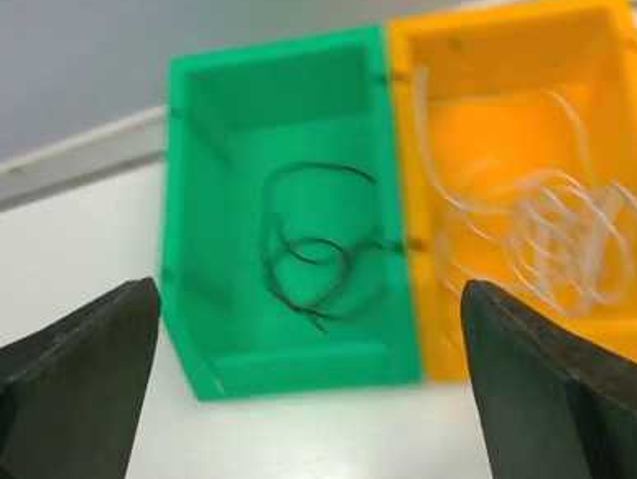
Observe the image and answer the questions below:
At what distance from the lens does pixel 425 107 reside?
1.249ft

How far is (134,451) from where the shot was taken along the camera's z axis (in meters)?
0.36

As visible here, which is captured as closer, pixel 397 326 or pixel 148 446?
pixel 397 326

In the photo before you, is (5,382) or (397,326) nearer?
(5,382)

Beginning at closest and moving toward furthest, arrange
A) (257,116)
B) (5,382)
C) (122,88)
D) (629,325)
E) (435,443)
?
(5,382)
(629,325)
(435,443)
(257,116)
(122,88)

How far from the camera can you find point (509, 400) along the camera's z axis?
111mm

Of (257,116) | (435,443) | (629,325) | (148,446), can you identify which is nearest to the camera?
(629,325)

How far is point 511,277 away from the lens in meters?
0.34

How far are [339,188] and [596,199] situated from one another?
0.14 metres

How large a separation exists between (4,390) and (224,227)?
11.70 inches

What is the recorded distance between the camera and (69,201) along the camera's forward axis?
0.43m

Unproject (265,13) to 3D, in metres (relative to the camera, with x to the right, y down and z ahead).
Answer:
(-0.033, -0.142, 0.401)

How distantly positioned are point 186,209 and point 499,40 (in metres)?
0.19

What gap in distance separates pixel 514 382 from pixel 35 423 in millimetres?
74

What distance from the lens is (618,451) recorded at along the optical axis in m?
0.07

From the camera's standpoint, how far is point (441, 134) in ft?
1.25

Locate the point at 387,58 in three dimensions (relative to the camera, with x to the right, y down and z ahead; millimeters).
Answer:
(35, -92, 325)

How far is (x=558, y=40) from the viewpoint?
329 mm

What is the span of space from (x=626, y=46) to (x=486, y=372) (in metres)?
0.23

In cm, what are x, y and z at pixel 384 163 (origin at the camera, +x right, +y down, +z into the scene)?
(3.2, -3.6, 30.6)

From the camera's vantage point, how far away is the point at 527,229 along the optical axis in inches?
13.32

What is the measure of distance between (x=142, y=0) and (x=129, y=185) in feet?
0.39

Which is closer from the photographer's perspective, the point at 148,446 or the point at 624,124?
the point at 624,124
